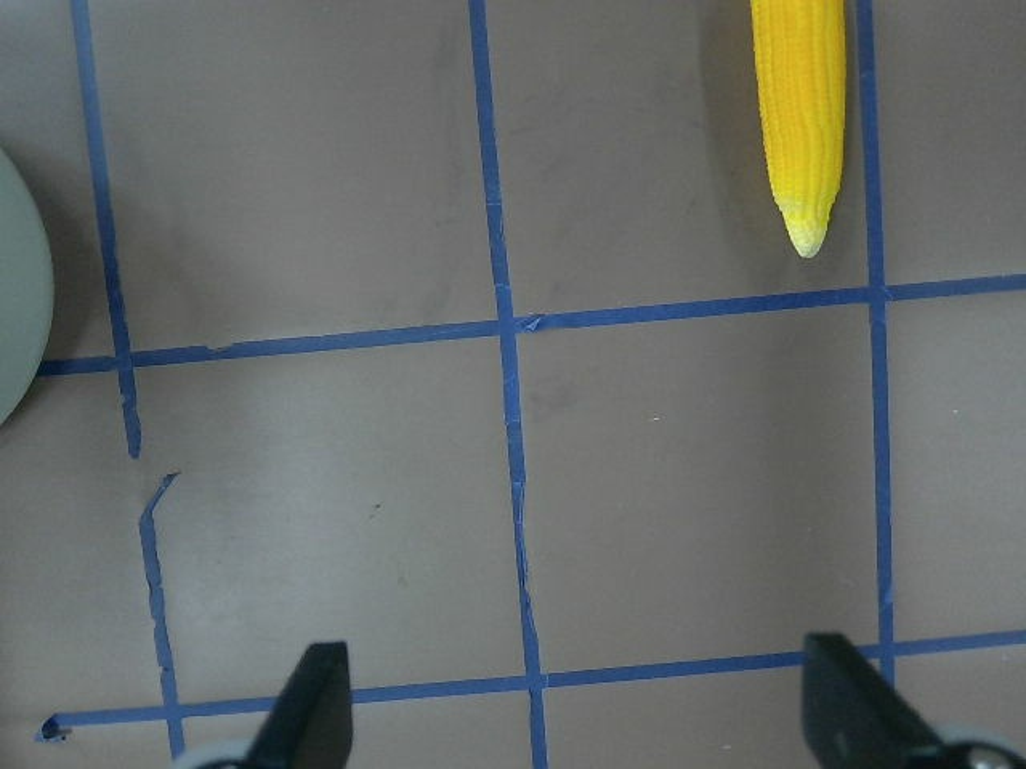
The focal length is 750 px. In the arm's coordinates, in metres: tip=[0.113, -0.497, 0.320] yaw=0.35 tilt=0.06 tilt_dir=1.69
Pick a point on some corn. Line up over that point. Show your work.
Corn: pixel (799, 32)
Going straight down, the gripper lands at: (532, 455)
Gap right in the picture ≈ 0.153 m
Gap up in the picture ≈ 0.240 m
Picture right, in the arm's axes = (cos(yaw), sin(yaw)) = (cos(0.35), sin(0.35)) = (0.939, 0.343)
Picture up, in the arm's axes = (-sin(yaw), cos(yaw)) = (-0.343, 0.939)
Move = gap right × picture right + gap up × picture up = 0.153 × (0.939, 0.343) + 0.240 × (-0.343, 0.939) = (0.061, 0.278) m
New position = tip + move = (0.113, -0.497) + (0.061, 0.278) = (0.174, -0.219) m
Length of the move = √(0.061² + 0.278²) = 0.285 m
Already lined up (within 0.02 m)? 0.285 ≥ 0.02, so no
